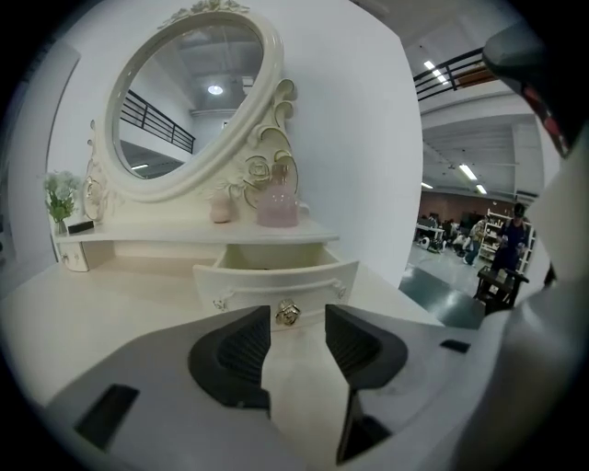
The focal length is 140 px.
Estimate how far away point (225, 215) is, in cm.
22.9
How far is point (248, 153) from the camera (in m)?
0.25
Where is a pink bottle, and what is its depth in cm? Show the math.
Position in the image: (277, 203)
Edges: (261, 195), (294, 195)
Apparent size = 294 − 261 = 33 px
Actual size ≈ 5.6 cm
Depth = focal length × actual size / apparent size = 140 × 5.6 / 33 = 23.8 cm
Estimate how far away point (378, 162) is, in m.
0.38
